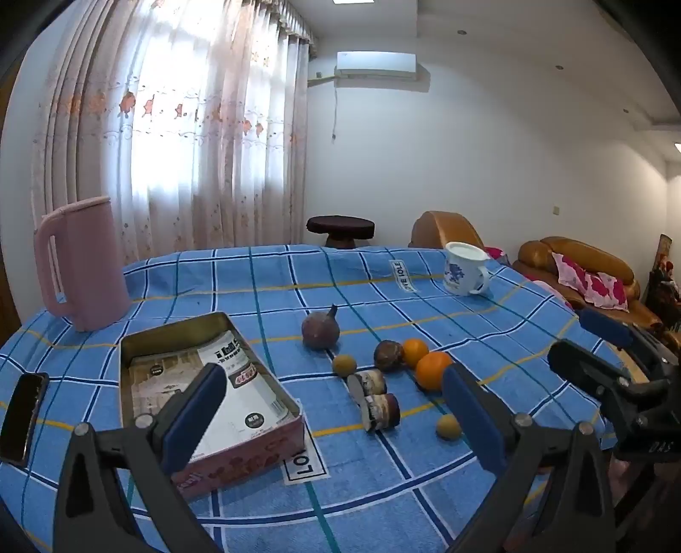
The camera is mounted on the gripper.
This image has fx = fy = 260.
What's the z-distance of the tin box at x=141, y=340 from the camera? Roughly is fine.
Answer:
25 cm
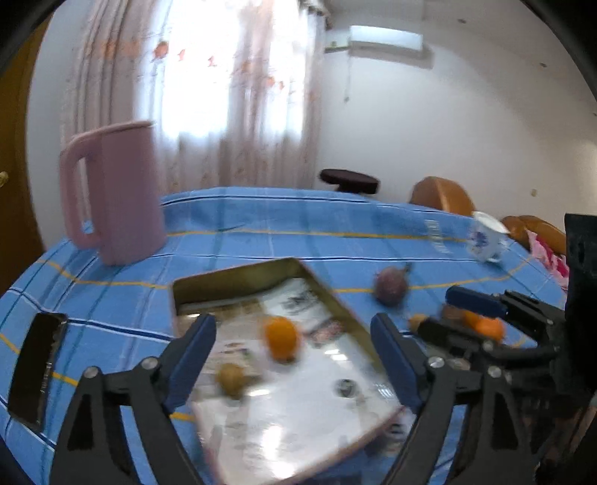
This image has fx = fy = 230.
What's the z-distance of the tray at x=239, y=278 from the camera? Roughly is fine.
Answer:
24 cm
